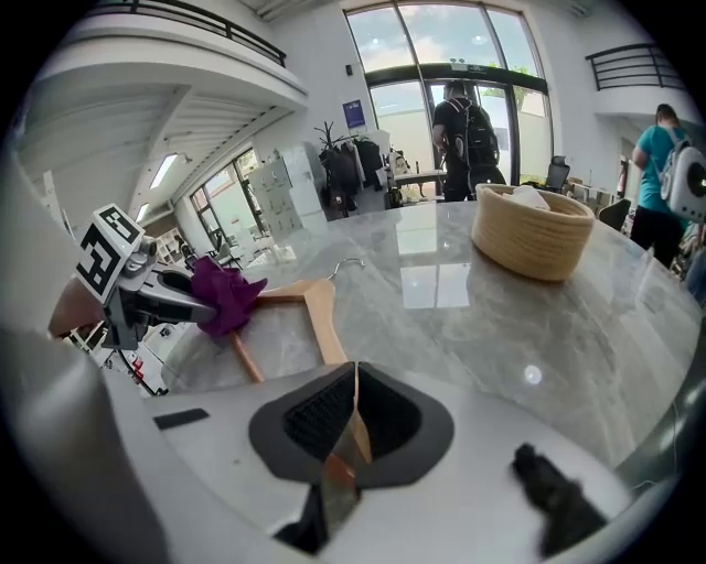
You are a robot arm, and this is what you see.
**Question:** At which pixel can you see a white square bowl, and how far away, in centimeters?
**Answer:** White square bowl not found

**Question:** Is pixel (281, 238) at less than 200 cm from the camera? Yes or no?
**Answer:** No

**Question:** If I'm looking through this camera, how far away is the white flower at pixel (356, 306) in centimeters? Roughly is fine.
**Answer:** Not in view

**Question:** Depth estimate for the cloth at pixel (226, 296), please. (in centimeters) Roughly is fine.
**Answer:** 18 cm

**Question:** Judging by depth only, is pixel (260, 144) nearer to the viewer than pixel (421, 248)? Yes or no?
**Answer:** No

